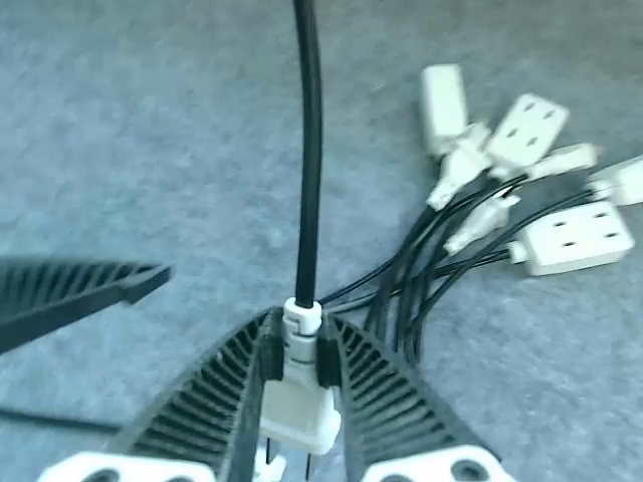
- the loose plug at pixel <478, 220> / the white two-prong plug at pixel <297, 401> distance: 16.2 cm.
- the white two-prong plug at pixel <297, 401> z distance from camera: 12.9 cm.
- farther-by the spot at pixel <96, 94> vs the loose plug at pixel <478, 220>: 8.9 cm.
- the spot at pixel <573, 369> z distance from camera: 22.7 cm.
